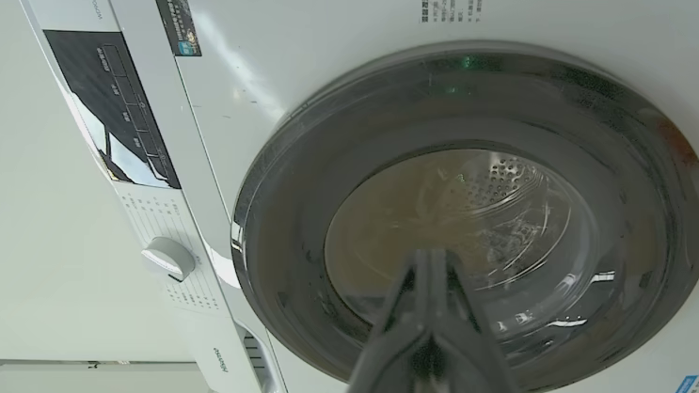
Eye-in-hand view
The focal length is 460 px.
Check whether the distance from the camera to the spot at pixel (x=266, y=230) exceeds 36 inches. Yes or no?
No

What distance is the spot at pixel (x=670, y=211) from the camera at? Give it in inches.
15.6 inches

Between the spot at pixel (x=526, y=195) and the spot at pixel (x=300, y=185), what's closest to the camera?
The spot at pixel (x=300, y=185)

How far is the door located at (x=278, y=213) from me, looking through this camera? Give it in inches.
17.6 inches

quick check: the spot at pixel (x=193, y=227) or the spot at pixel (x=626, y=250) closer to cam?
The spot at pixel (x=626, y=250)

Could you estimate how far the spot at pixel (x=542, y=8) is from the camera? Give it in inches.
13.9 inches

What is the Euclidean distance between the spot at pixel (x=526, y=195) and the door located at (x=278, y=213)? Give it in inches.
10.7 inches

